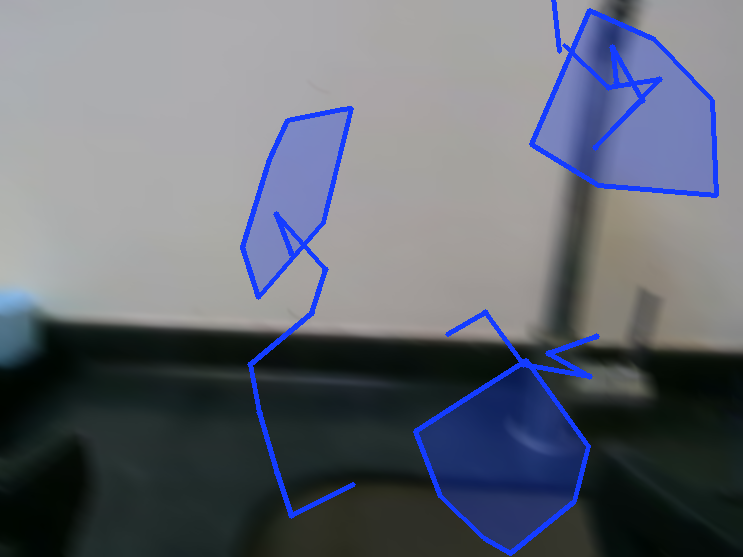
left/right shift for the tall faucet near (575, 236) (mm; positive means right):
173
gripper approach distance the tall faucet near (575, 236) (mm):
298
